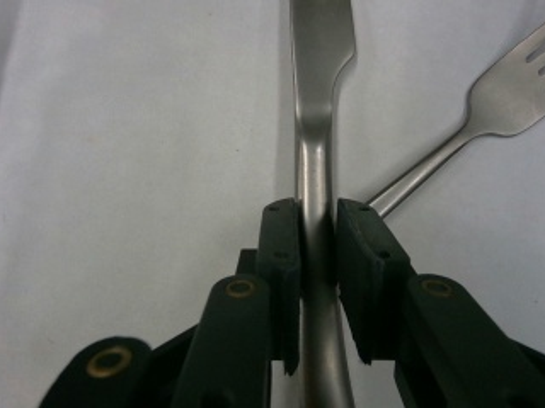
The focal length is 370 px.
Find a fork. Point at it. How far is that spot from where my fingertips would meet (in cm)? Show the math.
Where the fingertips would meet: at (317, 228), depth ≈ 11.4 cm
Fork: at (528, 84), depth ≈ 12.1 cm
Ahead = object depth - fingertip depth = 12.1 - 11.4 = 0.7 cm
Right of the fingertips ≈ 7.0 cm
Down from the fingertips ≈ -4.7 cm
Total distance = √(ahead² + right² + down²) = √(0.7² + 7.0² + (-4.7)²) = 8.5 cm
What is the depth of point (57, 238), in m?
0.120
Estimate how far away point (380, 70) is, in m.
0.124
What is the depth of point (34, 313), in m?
0.117
